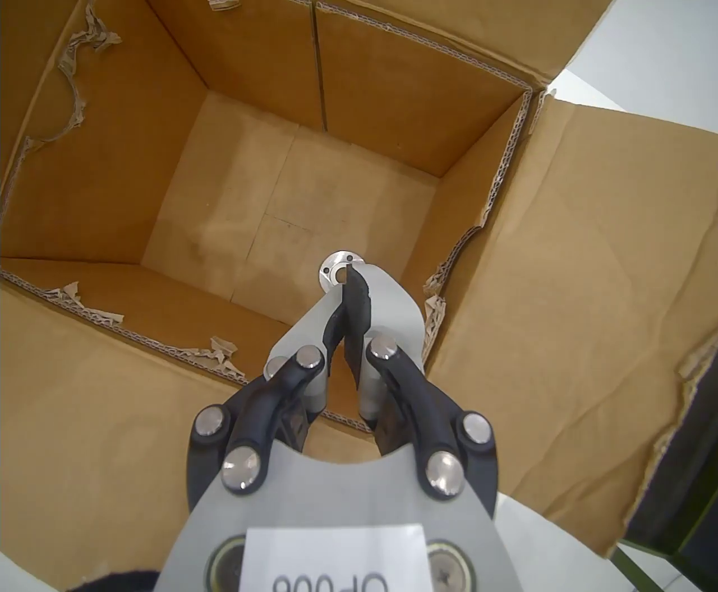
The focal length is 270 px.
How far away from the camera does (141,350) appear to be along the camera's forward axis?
0.513ft

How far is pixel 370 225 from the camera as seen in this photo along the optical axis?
0.300m

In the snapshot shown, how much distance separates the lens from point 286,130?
29.6cm

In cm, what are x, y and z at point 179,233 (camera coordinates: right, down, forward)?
(-19.6, -6.2, 30.7)

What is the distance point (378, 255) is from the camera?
30.1cm

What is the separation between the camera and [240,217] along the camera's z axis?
0.306 meters

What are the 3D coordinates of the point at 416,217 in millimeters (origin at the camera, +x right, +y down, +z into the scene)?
(74, -78, 301)

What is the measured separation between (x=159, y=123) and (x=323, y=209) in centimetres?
17.9

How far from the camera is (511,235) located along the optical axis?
14.8 cm

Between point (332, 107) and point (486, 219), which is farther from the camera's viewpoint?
point (332, 107)

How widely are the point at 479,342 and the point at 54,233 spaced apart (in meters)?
0.316

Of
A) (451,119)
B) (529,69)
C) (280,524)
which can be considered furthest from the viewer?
(451,119)

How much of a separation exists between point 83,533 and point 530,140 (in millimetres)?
318

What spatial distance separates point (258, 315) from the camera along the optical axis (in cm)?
29.7

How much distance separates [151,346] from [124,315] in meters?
0.039

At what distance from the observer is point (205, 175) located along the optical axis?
0.303 metres

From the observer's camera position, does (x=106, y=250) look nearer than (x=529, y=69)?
No

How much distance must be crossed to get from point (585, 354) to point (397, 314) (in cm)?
11.7

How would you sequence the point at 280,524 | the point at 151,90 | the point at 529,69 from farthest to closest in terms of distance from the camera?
the point at 151,90, the point at 529,69, the point at 280,524

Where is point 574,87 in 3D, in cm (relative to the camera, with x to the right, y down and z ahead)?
(27.7, -24.7, 30.0)

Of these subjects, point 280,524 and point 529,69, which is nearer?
point 280,524

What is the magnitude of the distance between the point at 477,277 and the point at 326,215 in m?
0.193

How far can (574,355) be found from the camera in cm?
13.7
